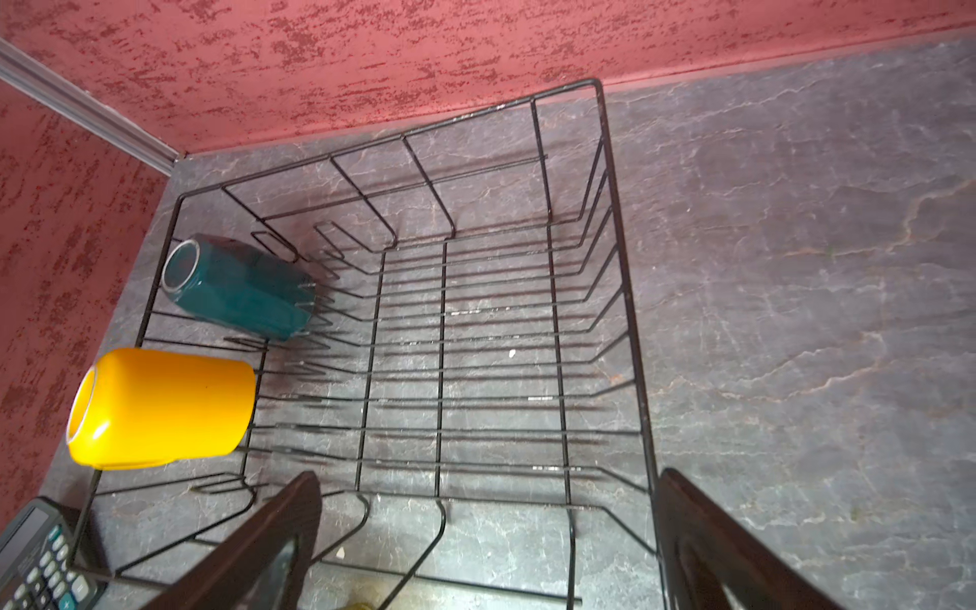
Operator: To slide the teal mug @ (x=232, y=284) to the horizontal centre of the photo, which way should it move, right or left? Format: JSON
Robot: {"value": "right"}
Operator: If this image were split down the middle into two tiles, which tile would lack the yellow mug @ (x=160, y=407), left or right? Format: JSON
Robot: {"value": "right"}
